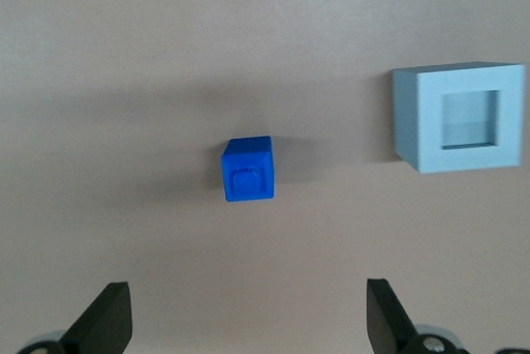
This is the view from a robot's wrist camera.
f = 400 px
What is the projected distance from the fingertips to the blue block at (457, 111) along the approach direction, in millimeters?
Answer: 209mm
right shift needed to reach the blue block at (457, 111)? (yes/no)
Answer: yes
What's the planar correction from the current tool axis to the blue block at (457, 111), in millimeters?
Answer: right: 169mm, up: 53mm
